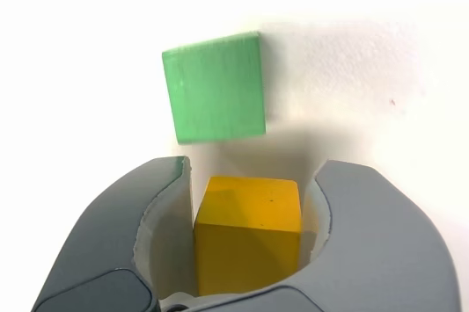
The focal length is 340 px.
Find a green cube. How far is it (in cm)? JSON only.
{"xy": [214, 76], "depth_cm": 13.7}
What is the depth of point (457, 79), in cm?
16.1
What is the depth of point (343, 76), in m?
0.168
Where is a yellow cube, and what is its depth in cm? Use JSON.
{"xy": [247, 228], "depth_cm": 11.8}
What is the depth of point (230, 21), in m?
0.164
